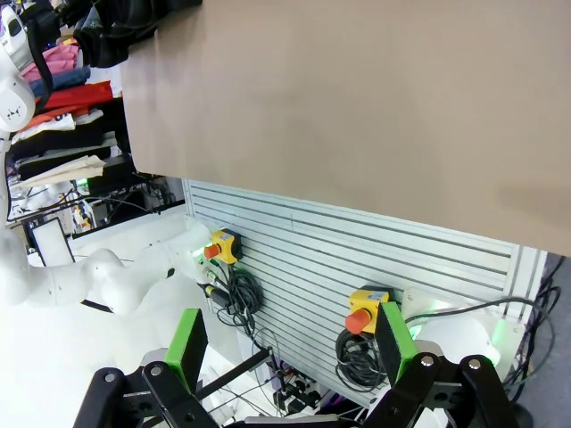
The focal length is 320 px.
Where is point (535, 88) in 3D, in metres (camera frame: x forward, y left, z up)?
(0.231, -0.245, 0.129)

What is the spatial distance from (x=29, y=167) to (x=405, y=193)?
7.002ft

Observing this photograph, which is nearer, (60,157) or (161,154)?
(161,154)

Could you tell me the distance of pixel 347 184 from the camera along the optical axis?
44.0cm

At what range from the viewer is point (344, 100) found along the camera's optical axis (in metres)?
0.40

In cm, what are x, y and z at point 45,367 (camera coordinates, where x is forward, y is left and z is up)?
(95.9, 97.4, -60.1)

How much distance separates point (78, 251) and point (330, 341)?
3.132 ft

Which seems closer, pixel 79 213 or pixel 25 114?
pixel 25 114

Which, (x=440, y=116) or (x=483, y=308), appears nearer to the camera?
(x=440, y=116)

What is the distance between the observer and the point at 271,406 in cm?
95.2

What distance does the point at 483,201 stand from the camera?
31.3 cm

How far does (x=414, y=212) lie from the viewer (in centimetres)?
38.1

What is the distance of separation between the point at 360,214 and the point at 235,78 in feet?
1.11

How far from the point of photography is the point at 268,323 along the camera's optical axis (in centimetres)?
97.2

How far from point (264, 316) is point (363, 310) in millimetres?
458

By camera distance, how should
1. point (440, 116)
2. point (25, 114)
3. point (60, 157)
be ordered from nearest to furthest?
point (440, 116)
point (25, 114)
point (60, 157)

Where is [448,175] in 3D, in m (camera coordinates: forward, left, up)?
(0.334, -0.184, 0.051)

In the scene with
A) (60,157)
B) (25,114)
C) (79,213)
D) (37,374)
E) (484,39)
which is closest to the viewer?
(484,39)

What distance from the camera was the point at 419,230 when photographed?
1.725 feet

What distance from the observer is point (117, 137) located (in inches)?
74.49

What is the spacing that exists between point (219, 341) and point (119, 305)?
59.6 cm

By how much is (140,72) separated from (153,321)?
0.98 m

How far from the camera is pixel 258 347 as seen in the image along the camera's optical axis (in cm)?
102.3
